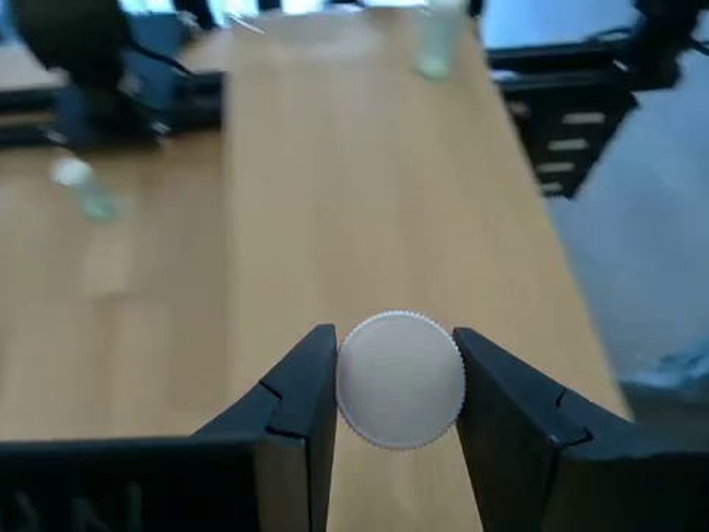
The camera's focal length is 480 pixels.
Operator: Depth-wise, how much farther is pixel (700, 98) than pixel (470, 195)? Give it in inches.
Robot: 58.0 in.
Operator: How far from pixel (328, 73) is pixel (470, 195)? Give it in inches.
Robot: 5.9 in.
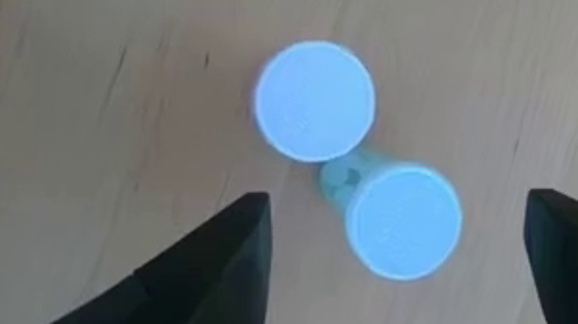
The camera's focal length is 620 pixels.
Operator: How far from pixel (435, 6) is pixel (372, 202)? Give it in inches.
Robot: 3.5 in.
